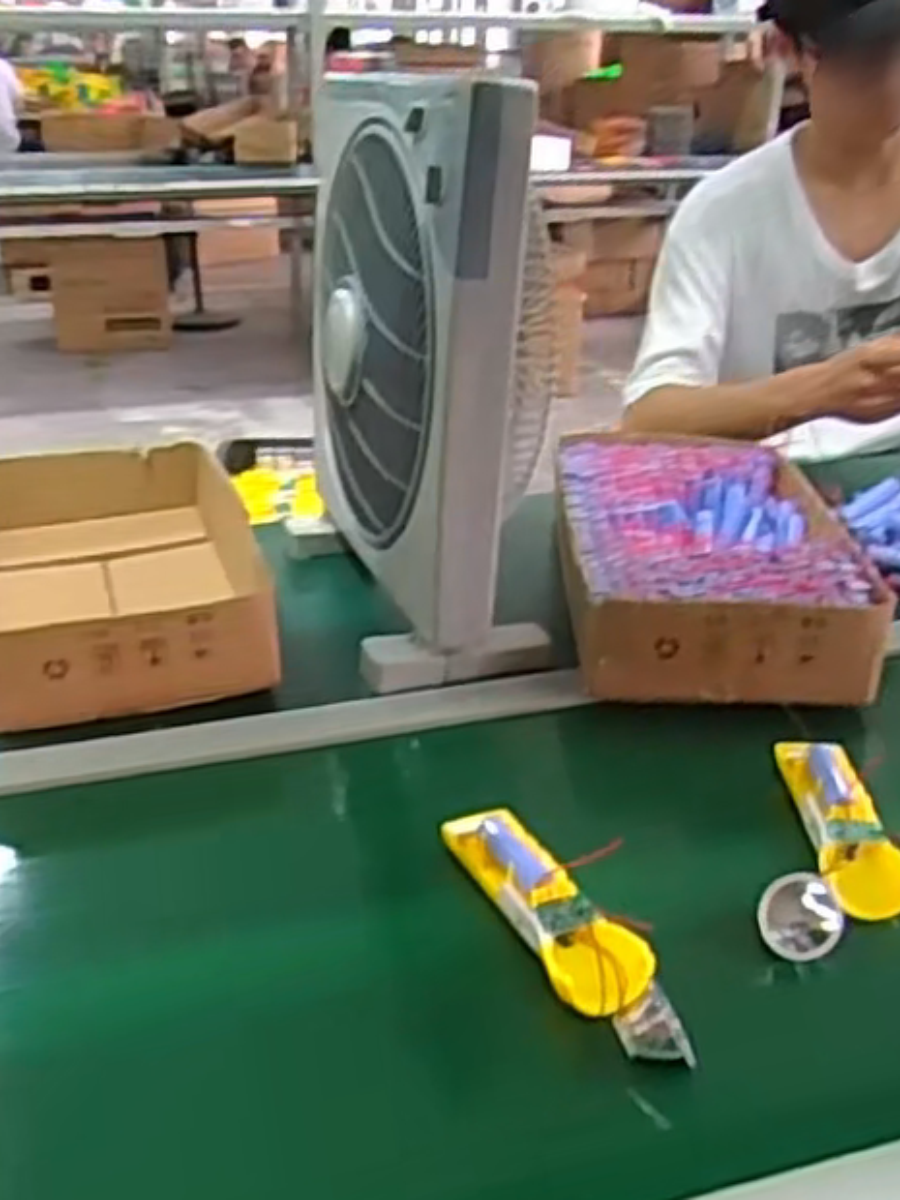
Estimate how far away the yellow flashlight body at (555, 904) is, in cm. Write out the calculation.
Edge pixels: (451, 819), (636, 1004)
Real span ≈ 14.7 cm
Span in the image = √((636 - 451)² + (1004 - 819)²) = 262 px
Focal length ≈ 1220 px
Depth = focal length × real span / span in the image = 1220 × 14.7 / 262 = 68.5 cm
